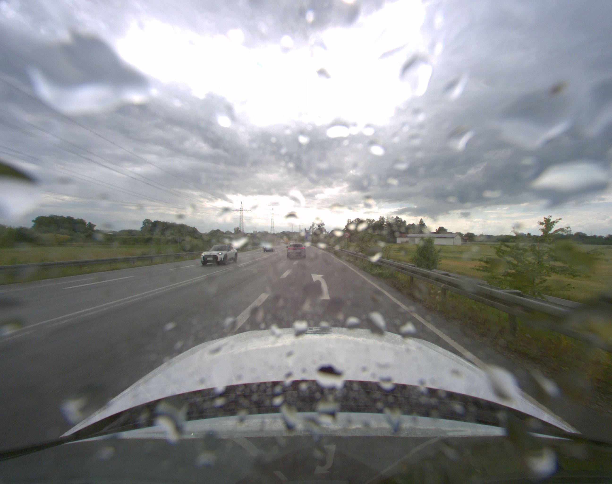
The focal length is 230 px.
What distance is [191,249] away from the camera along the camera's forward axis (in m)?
63.9

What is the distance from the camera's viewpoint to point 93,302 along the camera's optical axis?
20.5 feet

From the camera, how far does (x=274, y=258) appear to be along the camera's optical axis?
2261 centimetres

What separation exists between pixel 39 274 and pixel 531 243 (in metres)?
25.5

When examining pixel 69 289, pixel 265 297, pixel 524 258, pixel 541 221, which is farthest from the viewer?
pixel 524 258

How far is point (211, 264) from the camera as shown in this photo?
17584mm

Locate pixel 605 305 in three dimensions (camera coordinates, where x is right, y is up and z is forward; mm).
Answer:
(23709, -5135, 18367)

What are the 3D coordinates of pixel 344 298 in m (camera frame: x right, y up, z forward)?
(0.90, -1.52, 6.08)

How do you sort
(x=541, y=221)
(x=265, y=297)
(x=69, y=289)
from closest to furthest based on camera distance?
(x=265, y=297), (x=69, y=289), (x=541, y=221)

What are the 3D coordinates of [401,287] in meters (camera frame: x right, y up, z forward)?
(2.88, -1.48, 7.27)

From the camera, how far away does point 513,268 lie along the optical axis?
1244cm

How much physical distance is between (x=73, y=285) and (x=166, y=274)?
359 centimetres

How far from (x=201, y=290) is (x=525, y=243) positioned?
16.1 m

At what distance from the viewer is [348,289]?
709 centimetres

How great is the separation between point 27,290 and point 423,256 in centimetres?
2577

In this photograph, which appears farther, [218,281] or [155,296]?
[218,281]

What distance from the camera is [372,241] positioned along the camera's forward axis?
43120mm

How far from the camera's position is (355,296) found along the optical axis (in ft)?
20.2

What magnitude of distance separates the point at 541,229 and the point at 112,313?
1885cm

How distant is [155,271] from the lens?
13287 millimetres

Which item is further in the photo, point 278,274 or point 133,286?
point 278,274

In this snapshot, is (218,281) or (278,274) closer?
(218,281)

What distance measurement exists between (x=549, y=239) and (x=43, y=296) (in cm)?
2235
